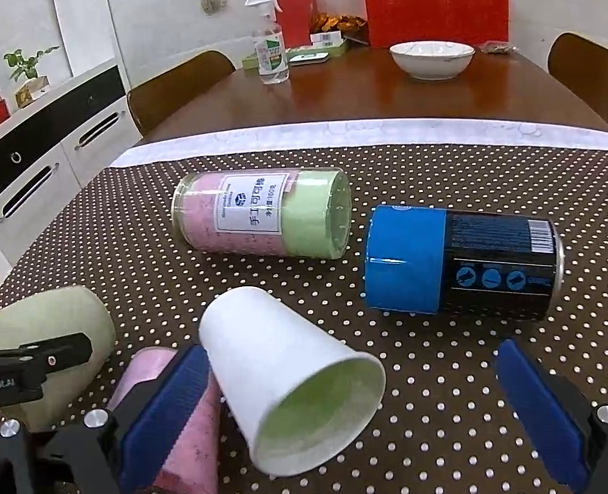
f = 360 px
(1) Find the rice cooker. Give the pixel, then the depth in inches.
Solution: I can't see the rice cooker here.
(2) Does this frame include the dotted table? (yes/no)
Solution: Yes
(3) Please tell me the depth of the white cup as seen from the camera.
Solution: In this image, the depth of the white cup is roughly 5.1 inches.
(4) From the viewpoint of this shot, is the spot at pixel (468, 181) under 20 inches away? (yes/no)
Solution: Yes
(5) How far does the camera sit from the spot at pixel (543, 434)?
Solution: The scene depth at the spot at pixel (543, 434) is 2.7 inches.
